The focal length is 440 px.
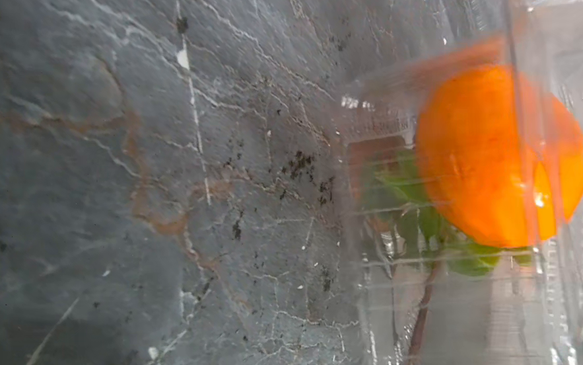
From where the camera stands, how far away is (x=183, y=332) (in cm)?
12.1

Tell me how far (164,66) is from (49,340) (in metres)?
0.061

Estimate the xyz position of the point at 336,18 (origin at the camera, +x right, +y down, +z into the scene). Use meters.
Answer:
(0.020, -0.061, 0.180)

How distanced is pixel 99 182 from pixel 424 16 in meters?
0.219

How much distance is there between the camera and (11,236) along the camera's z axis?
0.300 ft

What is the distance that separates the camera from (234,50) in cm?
13.5

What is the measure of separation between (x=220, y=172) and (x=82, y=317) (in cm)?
4.7

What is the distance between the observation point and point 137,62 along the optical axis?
0.363 ft

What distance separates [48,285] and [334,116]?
0.114 meters

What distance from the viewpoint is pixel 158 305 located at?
0.115 meters

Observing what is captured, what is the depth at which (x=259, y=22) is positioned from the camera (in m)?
0.143

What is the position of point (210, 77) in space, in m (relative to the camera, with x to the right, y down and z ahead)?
(-0.020, -0.027, 0.128)

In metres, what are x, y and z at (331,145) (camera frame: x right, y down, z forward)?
(0.018, -0.014, 0.177)

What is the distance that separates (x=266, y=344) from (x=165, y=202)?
58 millimetres

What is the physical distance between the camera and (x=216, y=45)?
0.425 feet

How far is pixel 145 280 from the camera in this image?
11.3 cm

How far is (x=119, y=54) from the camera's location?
0.108m
